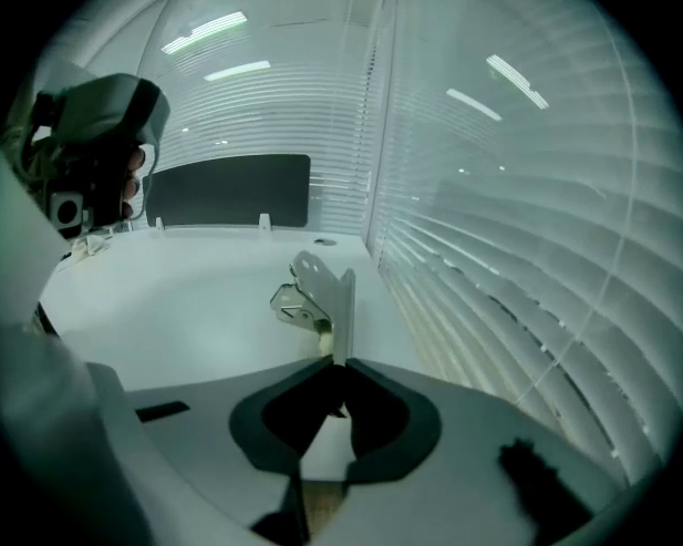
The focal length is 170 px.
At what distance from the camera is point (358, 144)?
470 mm

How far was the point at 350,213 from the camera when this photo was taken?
0.574 metres

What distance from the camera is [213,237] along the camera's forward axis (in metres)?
0.437

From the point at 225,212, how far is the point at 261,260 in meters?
0.346

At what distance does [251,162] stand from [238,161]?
4.9 cm

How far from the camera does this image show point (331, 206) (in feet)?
1.846

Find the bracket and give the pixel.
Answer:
(317, 292)

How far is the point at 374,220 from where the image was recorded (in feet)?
1.834

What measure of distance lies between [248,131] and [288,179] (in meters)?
0.247

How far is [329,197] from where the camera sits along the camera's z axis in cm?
54.8

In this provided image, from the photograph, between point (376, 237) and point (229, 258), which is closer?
point (229, 258)

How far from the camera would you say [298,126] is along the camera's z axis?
43.5 centimetres

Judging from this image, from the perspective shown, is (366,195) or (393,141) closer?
(393,141)

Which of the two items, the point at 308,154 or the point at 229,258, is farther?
the point at 308,154

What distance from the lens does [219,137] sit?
1.385 ft

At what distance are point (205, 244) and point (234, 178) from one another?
0.803 feet

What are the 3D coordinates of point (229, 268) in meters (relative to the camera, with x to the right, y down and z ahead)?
(-0.221, -0.009, 0.295)

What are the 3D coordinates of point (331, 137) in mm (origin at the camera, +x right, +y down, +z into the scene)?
(-32, -441, 458)
